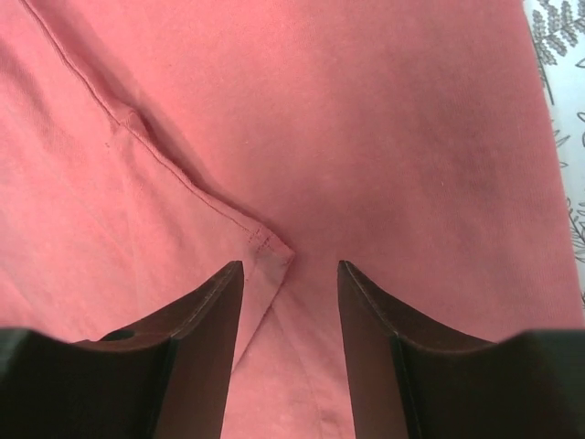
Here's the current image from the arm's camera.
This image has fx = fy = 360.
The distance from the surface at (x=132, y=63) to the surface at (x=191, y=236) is 8.3 cm.
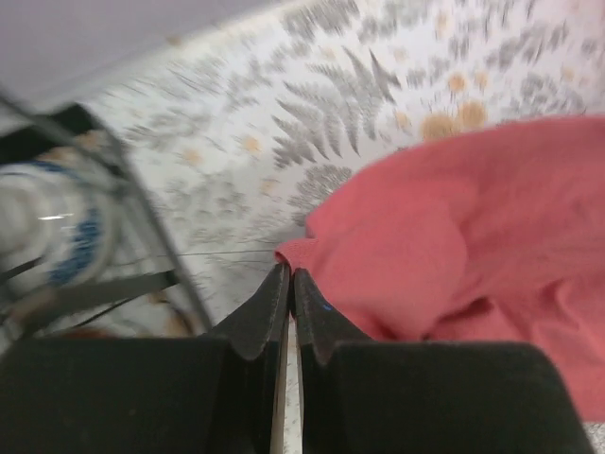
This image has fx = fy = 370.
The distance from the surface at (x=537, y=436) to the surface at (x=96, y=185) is 36.7 cm.
